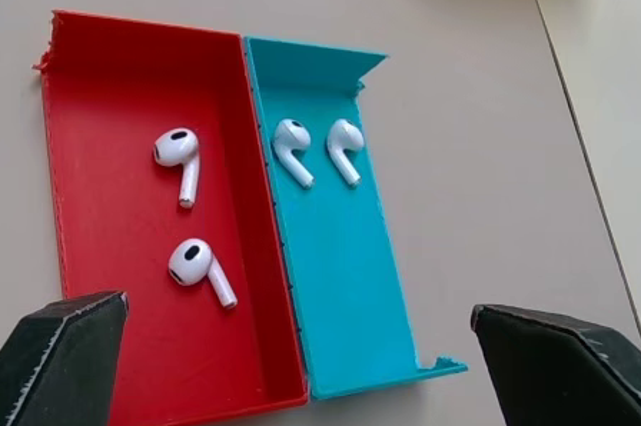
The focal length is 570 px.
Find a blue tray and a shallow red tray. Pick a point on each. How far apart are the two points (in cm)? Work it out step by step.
Blue tray: at (348, 299), depth ≈ 24.1 cm
Shallow red tray: at (122, 82), depth ≈ 22.5 cm
Offset in the image plane ≈ 12.7 cm
Depth offset = 24.1 - 22.5 = 1.6 cm
Distance = √(offset in the image plane² + depth offset²) = √(12.7² + 1.6²) = 12.8 cm
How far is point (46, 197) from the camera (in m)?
0.207
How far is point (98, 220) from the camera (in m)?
0.208
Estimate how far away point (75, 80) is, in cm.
21.8
